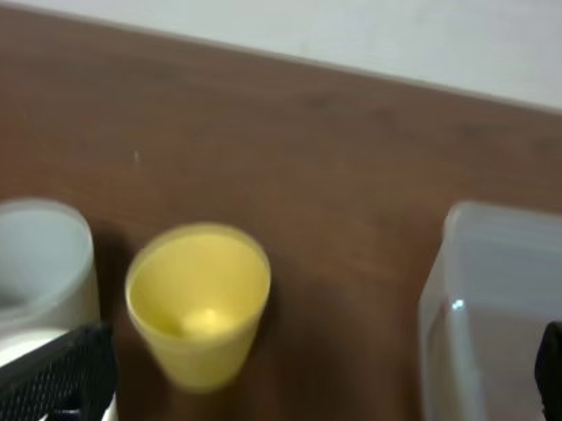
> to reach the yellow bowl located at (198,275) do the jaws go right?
no
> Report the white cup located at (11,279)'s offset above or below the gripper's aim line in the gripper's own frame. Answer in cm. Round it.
The gripper should go 10cm down.
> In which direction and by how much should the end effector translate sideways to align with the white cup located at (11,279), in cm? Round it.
20cm left.
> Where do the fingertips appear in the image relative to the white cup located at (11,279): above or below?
The fingertips appear below the white cup located at (11,279) in the image.
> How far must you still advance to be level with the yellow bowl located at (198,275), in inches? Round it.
The yellow bowl located at (198,275) is 6in ahead.
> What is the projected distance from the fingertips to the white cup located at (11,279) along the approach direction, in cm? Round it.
16cm in the pointing direction.
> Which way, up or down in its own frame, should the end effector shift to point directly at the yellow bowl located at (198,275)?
It's down.
